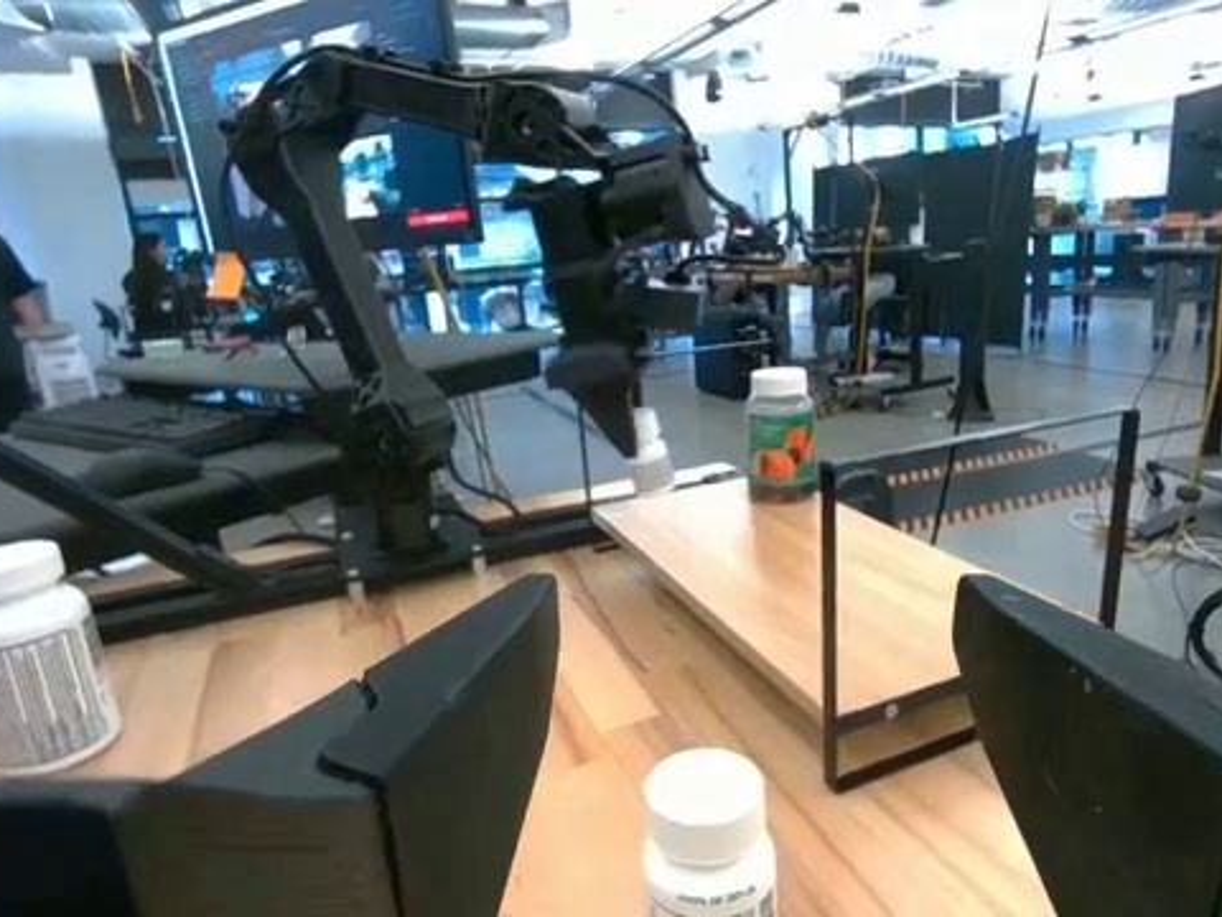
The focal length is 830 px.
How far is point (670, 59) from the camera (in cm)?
502.3
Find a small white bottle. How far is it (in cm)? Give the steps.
Pixel: (709, 849)
Edges: (650, 832), (767, 832)
Span in the image = 767 - 650 = 117 px
True span ≈ 4.2 cm
Distance from the camera = focal length · true span / span in the image = 830 · 4.2 / 117 = 29.8 cm
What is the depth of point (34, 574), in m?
0.477
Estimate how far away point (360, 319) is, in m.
0.695
